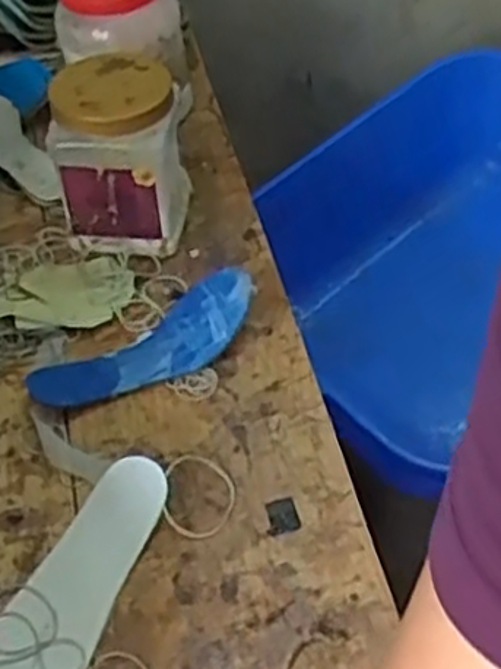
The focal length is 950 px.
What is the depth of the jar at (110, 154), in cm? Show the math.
Edges: (118, 52), (118, 252)
Real size ≈ 20.4 cm
Size in the image = 252 - 52 = 200 px
Depth = focal length × real size / size in the image = 950 × 20.4 / 200 = 96.9 cm
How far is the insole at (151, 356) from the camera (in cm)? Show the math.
Edges: (36, 402), (254, 283)
Real size ≈ 23.1 cm
Size in the image = √((254 - 36)² + (402 - 283)²) = 248 px
Depth = focal length × real size / size in the image = 950 × 23.1 / 248 = 88.5 cm
